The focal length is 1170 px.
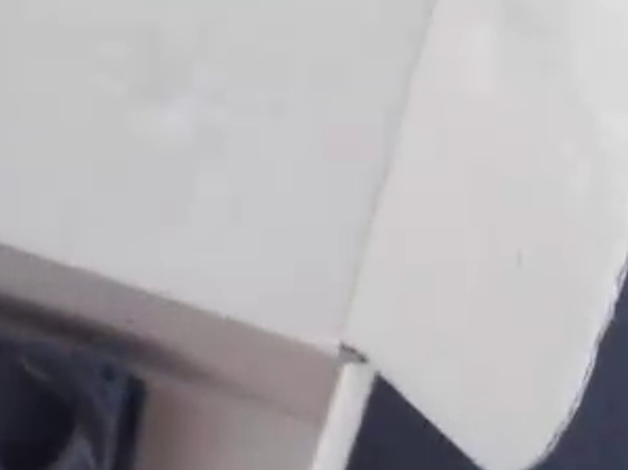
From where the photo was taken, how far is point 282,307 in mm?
229

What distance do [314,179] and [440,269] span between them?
0.04 m

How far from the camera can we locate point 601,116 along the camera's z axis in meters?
0.16

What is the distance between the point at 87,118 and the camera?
0.747ft

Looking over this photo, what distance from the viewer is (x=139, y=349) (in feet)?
0.97

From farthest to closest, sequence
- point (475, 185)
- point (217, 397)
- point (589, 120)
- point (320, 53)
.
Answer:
1. point (217, 397)
2. point (320, 53)
3. point (475, 185)
4. point (589, 120)

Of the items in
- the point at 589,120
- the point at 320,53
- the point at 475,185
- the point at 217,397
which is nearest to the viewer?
the point at 589,120

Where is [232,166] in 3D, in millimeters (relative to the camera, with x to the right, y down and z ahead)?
(-16, -13, 225)

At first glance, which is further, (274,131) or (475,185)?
(274,131)

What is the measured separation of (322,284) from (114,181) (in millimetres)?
46

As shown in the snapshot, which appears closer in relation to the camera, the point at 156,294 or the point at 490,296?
the point at 490,296

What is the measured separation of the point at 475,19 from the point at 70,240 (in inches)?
3.66

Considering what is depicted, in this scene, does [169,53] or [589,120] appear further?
[169,53]

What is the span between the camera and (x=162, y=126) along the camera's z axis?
0.739 ft

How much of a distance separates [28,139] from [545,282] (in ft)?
0.38

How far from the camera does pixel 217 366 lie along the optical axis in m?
0.28

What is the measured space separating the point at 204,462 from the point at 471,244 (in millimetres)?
143

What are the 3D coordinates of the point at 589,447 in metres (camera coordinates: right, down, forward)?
(0.077, 0.059, 0.311)

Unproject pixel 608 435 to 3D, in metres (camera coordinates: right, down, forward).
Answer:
(0.082, 0.055, 0.312)

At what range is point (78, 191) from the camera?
23.0 cm

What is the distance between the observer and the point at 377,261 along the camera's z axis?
0.722ft

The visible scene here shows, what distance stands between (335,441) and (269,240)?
1.66 inches

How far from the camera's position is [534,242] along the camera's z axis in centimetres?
17.2
